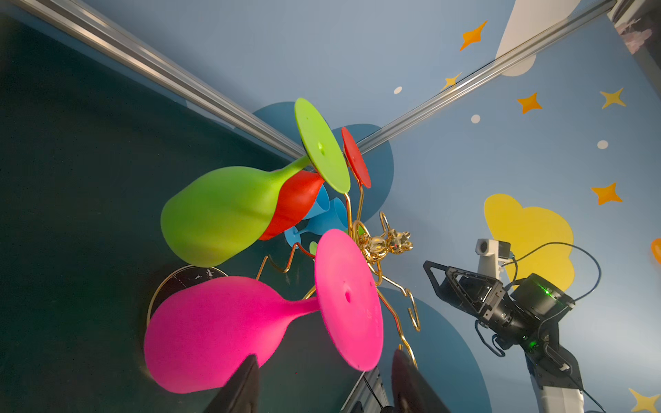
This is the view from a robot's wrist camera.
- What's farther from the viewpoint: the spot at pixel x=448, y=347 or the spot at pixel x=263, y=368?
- The spot at pixel x=448, y=347
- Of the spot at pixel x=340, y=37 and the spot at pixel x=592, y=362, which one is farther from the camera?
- The spot at pixel x=592, y=362
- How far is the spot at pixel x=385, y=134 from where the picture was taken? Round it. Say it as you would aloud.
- Eighty-four centimetres
